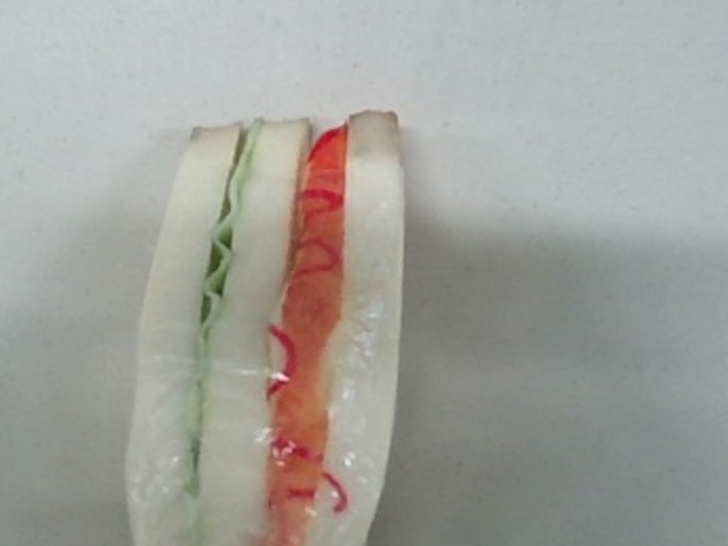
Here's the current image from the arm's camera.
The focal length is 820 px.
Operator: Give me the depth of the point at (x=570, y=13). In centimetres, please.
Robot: 19.5
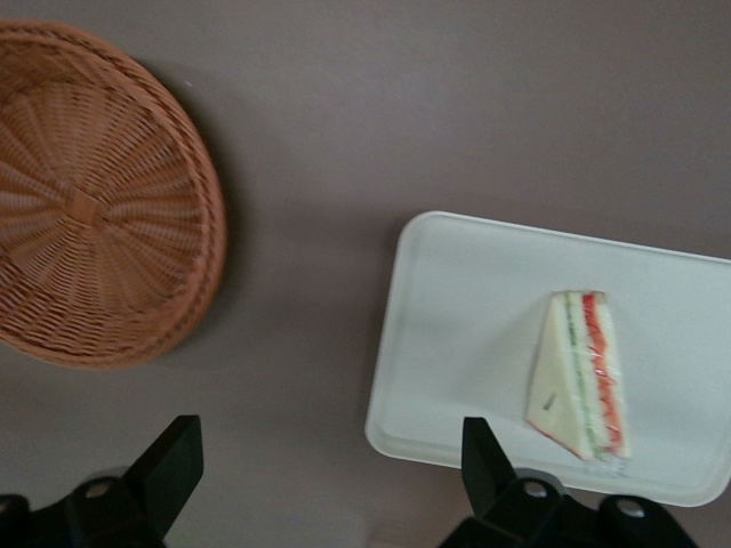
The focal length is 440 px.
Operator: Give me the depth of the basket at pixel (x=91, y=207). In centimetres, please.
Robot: 41.3
